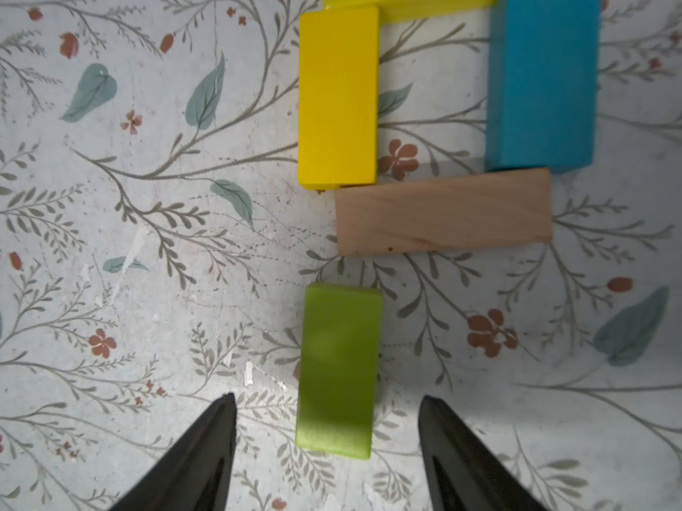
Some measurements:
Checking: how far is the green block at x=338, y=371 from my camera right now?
111 mm from the camera.
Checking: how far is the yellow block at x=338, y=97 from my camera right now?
The depth is 106 mm.
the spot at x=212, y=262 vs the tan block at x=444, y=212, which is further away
The spot at x=212, y=262 is more distant.
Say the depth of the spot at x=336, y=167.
Approximately 108 mm.
